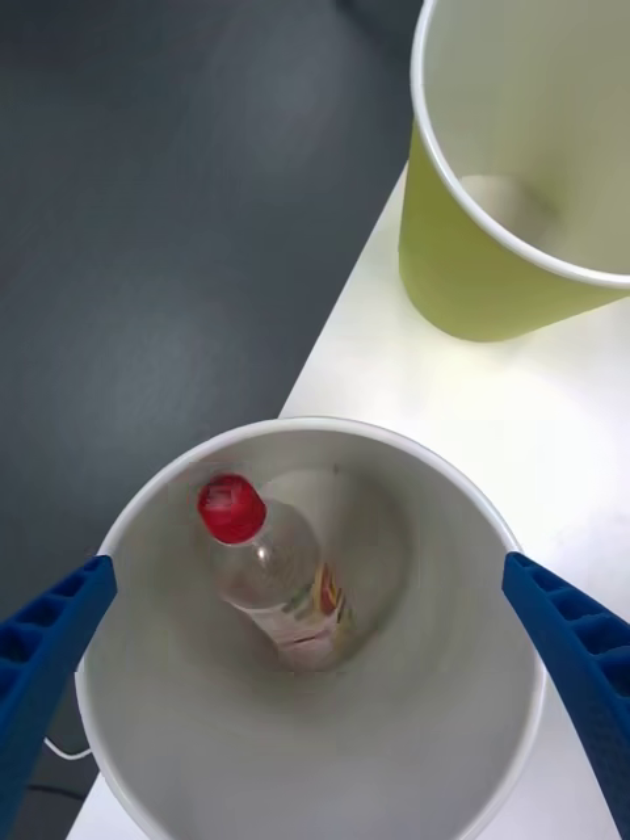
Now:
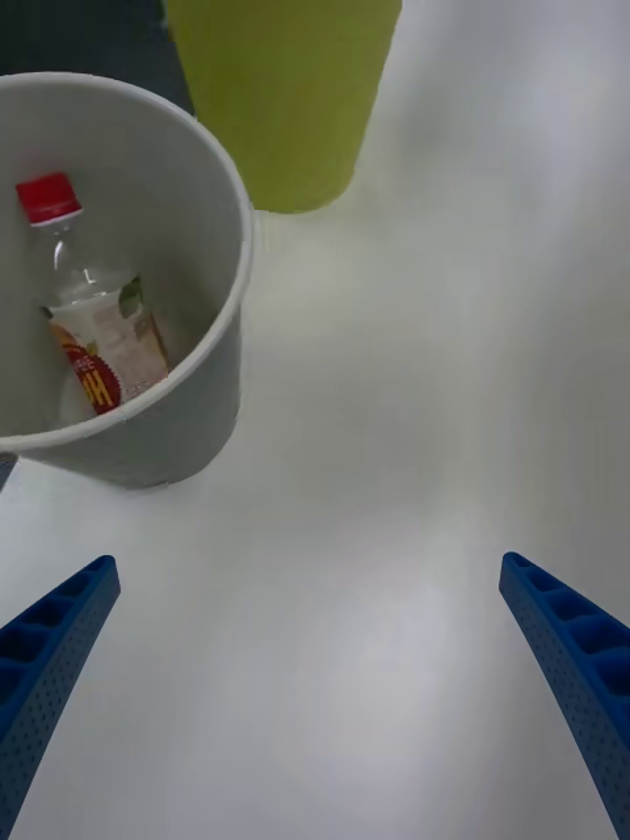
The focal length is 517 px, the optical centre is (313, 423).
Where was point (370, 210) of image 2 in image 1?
[573, 348]
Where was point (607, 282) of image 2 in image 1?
out of view
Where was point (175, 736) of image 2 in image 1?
out of view
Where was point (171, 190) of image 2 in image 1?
[413, 479]
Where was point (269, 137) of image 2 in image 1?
[497, 315]
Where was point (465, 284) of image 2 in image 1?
out of view
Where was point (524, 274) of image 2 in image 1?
out of view
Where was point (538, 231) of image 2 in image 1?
out of view
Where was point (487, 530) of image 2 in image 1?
out of view
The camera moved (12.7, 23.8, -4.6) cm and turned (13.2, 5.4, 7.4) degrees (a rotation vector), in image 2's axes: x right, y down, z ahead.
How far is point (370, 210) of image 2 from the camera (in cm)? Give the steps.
In image 1: (573, 348)
Lens distortion: small
Without the rotation = (573, 348) rotated by (-13.2, -5.4, -7.4) degrees = (508, 440)
Parallax in y = 440 − 210 = 230 px
Pixels from centre = 440 − 423 = 17 px
Depth = (focal length × move down − pixels from centre × move ahead) / parallax = (517 × 23.8 − 17 × (-4.6)) / 230 = (12304.6 − (-78.2)) / 230 = 12382.8 / 230 = 53.8 cm
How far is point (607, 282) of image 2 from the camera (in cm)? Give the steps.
In image 1: out of view, so can't triangulate
Depth by eye ≈ 52.4 cm
